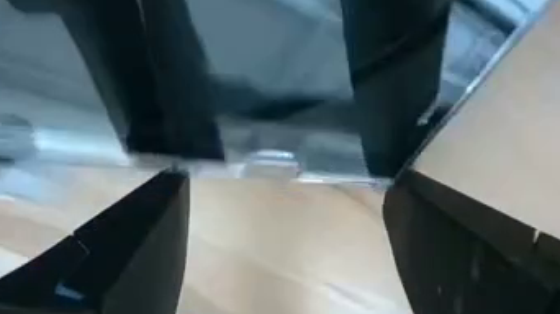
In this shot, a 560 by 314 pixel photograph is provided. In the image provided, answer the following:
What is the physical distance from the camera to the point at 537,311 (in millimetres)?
65

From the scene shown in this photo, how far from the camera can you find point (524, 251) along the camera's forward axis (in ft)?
0.237

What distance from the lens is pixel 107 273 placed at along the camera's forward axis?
0.064m

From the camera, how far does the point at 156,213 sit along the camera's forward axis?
0.272ft

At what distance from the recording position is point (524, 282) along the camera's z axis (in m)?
0.067

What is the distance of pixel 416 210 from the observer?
93 millimetres

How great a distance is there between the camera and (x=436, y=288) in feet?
0.291

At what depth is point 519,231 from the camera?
0.259ft

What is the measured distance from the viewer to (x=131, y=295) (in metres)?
0.069
